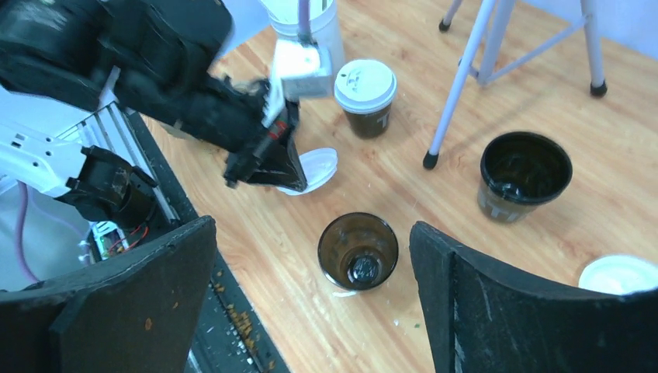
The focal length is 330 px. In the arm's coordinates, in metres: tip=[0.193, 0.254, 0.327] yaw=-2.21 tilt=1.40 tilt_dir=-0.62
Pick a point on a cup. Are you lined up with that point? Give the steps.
Cup: at (526, 170)
Spot straight below the gripper: (366, 322)
Gap right in the image ≈ 0.214 m
Gap up in the image ≈ 0.161 m
Image right, in the arm's axes = (cos(yaw), sin(yaw)) = (cos(-2.21), sin(-2.21)) = (-0.597, -0.803)
Image up, in the arm's axes = (-sin(yaw), cos(yaw)) = (0.803, -0.597)
Move = gap right * image right + gap up * image up = 0.214 * (-0.597, -0.803) + 0.161 * (0.803, -0.597) = (0.002, -0.268) m
New position = tip + move = (0.193, 0.254) + (0.002, -0.268) = (0.195, -0.014) m
Length of the move = sqrt(0.002^2 + (-0.268)^2) = 0.268 m
Lined up (within 0.02 m)? 0.268 >= 0.02, so no
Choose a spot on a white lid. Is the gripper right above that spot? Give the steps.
White lid: at (366, 81)
Spot straight below the gripper: (366, 322)
Gap right in the image ≈ 0.028 m
Gap up in the image ≈ 0.300 m
Image right, in the arm's axes = (cos(yaw), sin(yaw)) = (cos(-2.21), sin(-2.21)) = (-0.597, -0.803)
Image up, in the arm's axes = (-sin(yaw), cos(yaw)) = (0.803, -0.597)
Move = gap right * image right + gap up * image up = 0.028 * (-0.597, -0.803) + 0.300 * (0.803, -0.597) = (0.224, -0.202) m
New position = tip + move = (0.193, 0.254) + (0.224, -0.202) = (0.417, 0.052) m
Length of the move = sqrt(0.224^2 + (-0.202)^2) = 0.302 m
Lined up (within 0.02 m)? 0.302 >= 0.02, so no
